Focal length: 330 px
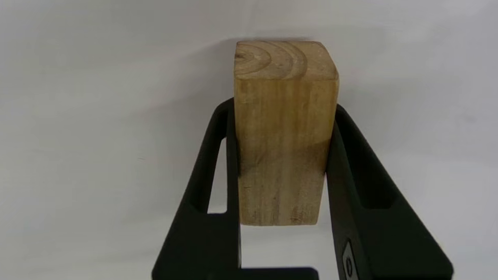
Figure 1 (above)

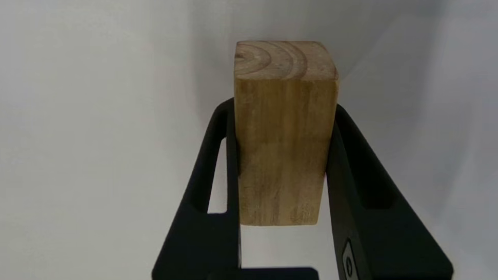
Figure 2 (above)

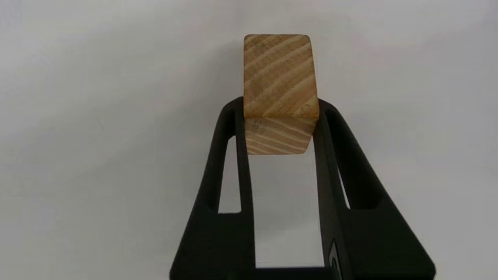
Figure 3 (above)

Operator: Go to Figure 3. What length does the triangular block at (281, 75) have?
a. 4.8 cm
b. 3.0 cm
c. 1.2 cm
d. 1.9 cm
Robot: a.
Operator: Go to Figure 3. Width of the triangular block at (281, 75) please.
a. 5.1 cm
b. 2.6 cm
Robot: b.
